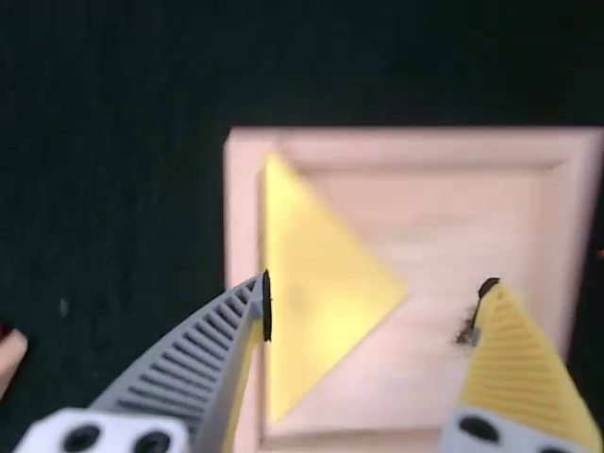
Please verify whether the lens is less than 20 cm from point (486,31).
Yes
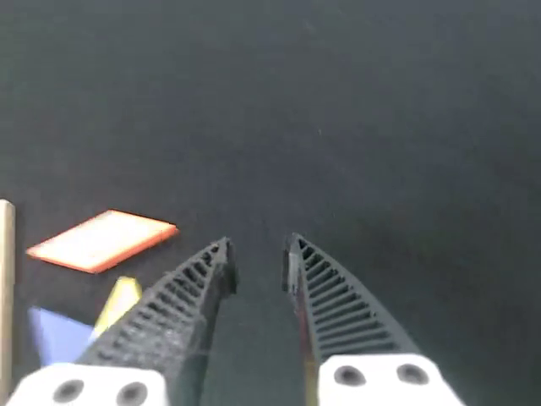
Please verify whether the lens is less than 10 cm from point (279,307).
No
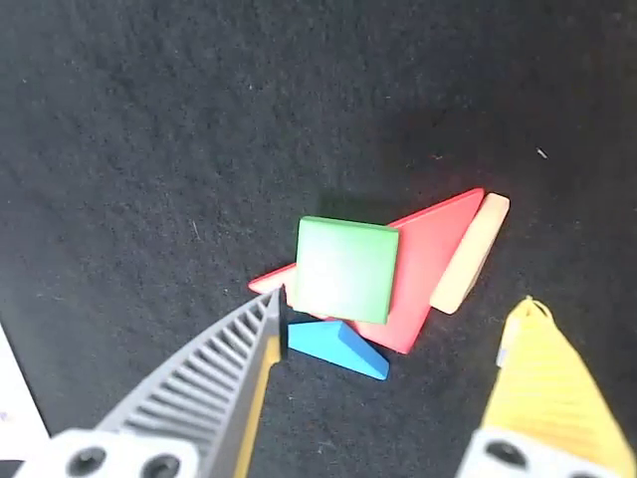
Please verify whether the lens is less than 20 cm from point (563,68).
Yes
